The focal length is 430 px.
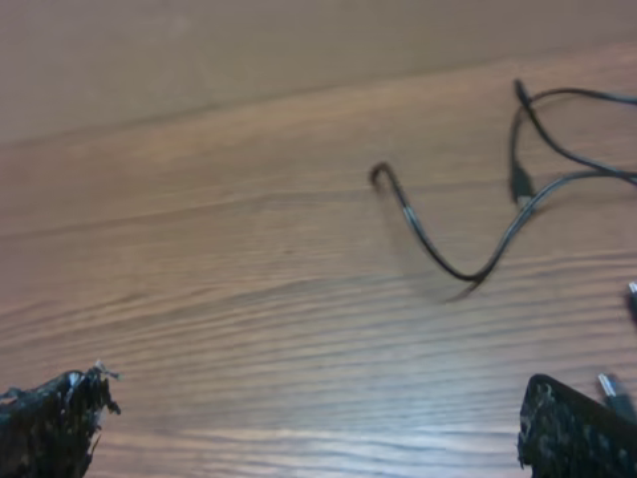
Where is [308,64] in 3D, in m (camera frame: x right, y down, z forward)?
(-0.011, -0.198, 0.486)

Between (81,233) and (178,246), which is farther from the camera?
(81,233)

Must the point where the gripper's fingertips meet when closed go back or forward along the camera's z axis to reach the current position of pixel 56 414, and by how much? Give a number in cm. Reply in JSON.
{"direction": "back", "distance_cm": 1.8}

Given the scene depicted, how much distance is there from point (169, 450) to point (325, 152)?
1.003 feet

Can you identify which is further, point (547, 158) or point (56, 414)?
point (547, 158)

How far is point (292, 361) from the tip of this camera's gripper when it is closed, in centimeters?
24.6

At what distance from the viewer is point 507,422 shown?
279 mm

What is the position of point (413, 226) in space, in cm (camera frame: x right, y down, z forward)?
(8.3, -1.1, 37.7)

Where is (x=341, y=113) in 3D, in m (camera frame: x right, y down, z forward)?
(0.026, -0.141, 0.482)

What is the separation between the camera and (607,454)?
69 mm

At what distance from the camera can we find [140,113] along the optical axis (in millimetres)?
550

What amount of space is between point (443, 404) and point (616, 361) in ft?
0.384

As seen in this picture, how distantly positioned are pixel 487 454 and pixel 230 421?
0.585 ft

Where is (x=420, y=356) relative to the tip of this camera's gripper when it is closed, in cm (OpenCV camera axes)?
(7.5, 5.1, 22.0)

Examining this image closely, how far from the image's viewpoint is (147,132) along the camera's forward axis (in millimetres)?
541

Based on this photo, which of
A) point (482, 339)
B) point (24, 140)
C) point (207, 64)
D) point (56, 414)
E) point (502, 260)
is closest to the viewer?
point (56, 414)

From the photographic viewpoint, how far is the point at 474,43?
1.505 ft

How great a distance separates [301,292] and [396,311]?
80 mm

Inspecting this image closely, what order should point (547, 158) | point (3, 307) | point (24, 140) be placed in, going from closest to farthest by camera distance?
point (547, 158)
point (3, 307)
point (24, 140)

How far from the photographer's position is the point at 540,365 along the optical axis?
294 millimetres

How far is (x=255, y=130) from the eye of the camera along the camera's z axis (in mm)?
496

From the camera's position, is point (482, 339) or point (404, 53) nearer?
point (482, 339)

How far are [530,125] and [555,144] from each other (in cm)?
3.3

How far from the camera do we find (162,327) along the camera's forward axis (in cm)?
37.6

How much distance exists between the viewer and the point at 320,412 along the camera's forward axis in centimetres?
30.8

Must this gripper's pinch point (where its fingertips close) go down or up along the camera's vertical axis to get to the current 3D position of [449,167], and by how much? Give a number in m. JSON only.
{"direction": "up", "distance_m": 0.101}

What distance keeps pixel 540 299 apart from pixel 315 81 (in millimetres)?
340
